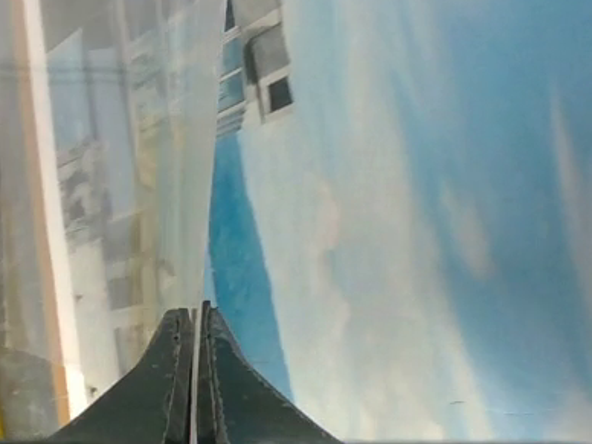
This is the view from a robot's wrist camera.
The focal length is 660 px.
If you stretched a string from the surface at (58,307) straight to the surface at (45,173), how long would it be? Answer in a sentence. The 3D distance between the surface at (58,307) and the surface at (45,173) comes to 0.07 meters.
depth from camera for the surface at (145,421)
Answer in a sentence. The surface at (145,421) has a depth from the camera of 0.08 meters.
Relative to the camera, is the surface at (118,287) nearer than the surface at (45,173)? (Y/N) Y
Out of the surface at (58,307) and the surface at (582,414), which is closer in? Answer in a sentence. Of the surface at (582,414) and the surface at (58,307), the one nearer the lens is the surface at (582,414).
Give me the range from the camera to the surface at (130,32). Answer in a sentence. The range from the camera to the surface at (130,32) is 0.26 meters.
